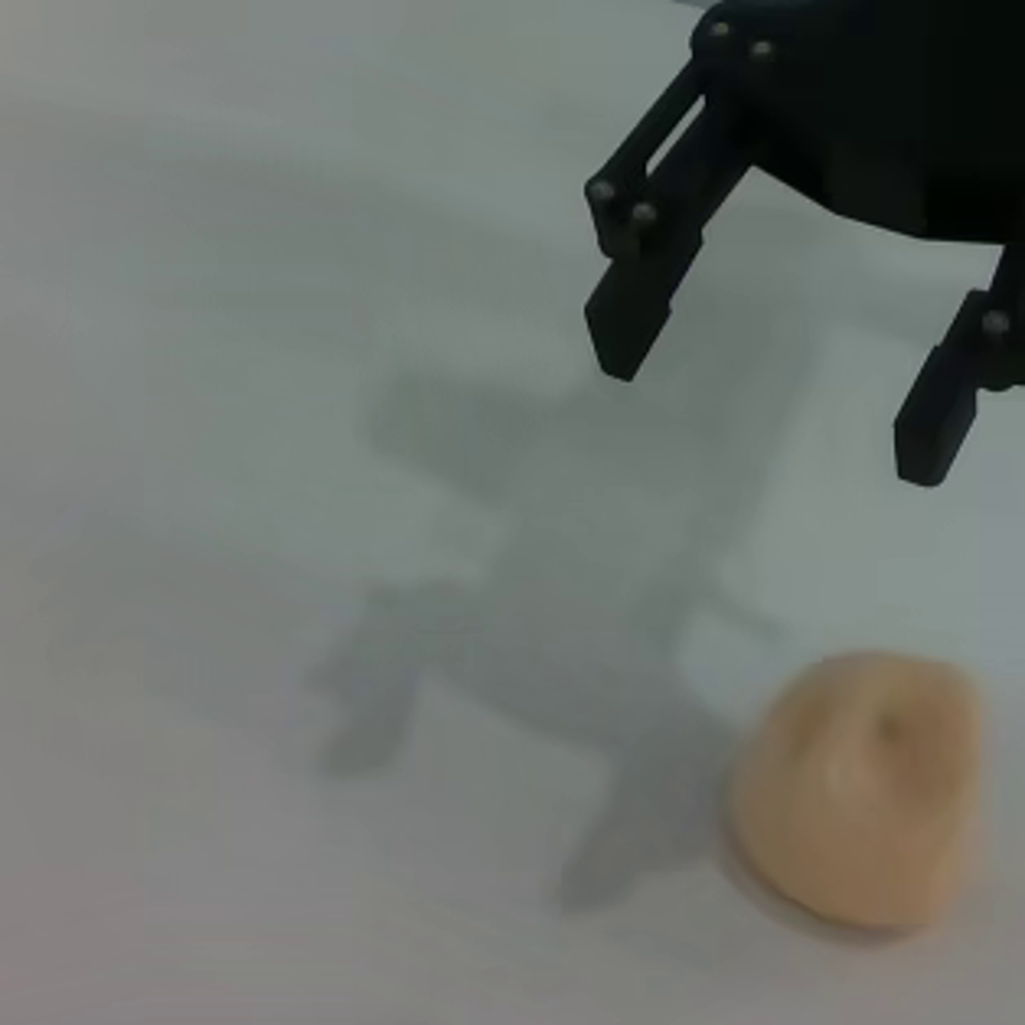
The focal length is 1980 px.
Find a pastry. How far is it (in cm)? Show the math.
Location: (863, 788)
Opposite edges: (833, 926), (872, 652)
Size in pixels = sqrt((872 - 833)^2 + (926 - 652)^2) = 277 px
True size ≈ 5.9 cm
Distance from the camera = focal length * true size / size in pixels = 1980 * 5.9 / 277 = 42.2 cm
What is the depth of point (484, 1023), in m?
0.391
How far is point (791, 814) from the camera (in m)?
0.422
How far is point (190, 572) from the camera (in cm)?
49.3
